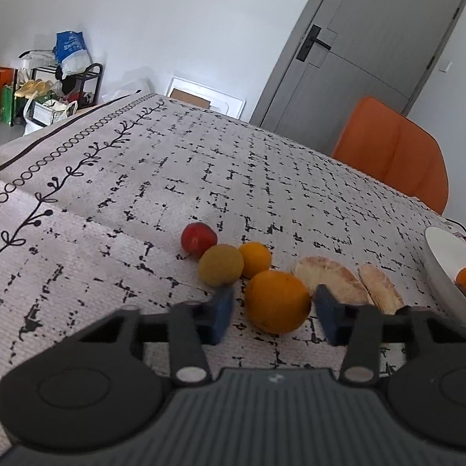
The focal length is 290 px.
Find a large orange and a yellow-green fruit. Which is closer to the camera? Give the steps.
Large orange: pixel (277, 301), depth ≈ 13.9 cm
Yellow-green fruit: pixel (221, 265), depth ≈ 16.3 cm
Comparison: 13.9 < 16.3
Closer to the camera: large orange
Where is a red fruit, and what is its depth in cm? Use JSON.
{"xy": [198, 239], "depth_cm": 17.5}
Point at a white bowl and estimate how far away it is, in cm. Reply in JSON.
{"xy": [444, 255], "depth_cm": 35.1}
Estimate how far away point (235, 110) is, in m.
1.575
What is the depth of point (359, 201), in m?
0.400
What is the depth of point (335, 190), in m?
0.390
